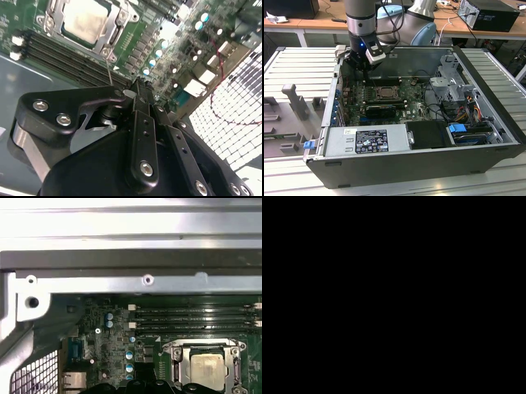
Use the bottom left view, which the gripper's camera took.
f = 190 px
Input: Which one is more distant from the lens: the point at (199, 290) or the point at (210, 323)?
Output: Farther: the point at (210, 323)
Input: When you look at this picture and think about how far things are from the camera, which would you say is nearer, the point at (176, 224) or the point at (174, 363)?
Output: The closer one is the point at (174, 363).
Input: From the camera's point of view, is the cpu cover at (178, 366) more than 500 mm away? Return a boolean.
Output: False
